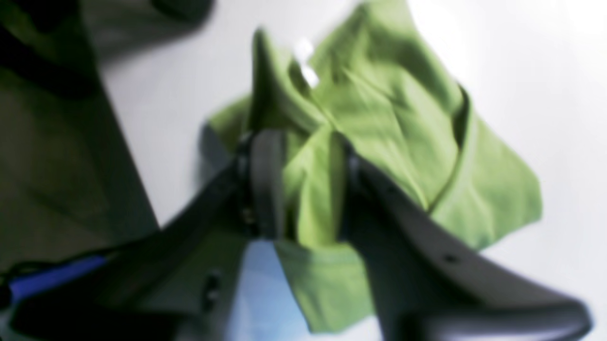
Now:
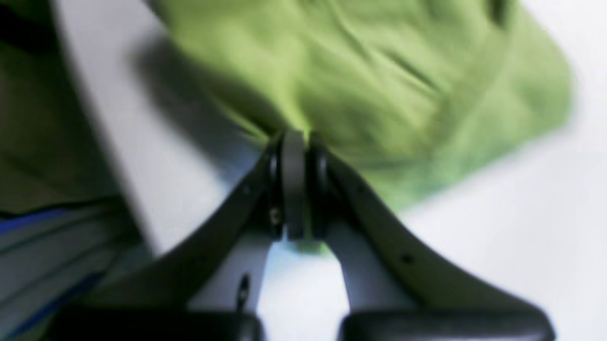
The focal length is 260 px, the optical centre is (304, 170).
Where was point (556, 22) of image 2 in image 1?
[529, 111]
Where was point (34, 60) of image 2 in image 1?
[70, 102]
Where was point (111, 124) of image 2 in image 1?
[152, 192]
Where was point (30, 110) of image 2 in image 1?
[60, 147]
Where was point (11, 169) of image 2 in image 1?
[35, 200]
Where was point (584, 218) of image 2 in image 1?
[571, 283]
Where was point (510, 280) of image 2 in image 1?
out of view
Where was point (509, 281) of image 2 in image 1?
out of view
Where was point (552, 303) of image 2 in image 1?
out of view
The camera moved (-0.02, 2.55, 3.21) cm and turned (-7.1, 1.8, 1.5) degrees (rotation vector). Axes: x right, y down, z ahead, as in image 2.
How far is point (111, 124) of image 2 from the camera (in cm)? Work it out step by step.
In image 1: (152, 192)
Lens distortion: small
Corrected for the turn = (152, 192) rotated by (7.1, -1.8, -1.5) degrees = (142, 164)
Parallax in y = 164 - 124 = 40 px
Pixels from centre = 164 - 170 = -6 px
Depth = (focal length * move down - pixels from centre * move ahead) / parallax = (260 * 2.55 - (-6) * 3.21) / 40 = (663 - (-19.26)) / 40 = 682.26 / 40 = 17.1 cm
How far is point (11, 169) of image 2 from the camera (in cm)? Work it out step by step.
In image 1: (35, 200)
Lens distortion: too large to triangulate
Depth ~ 80.0 cm
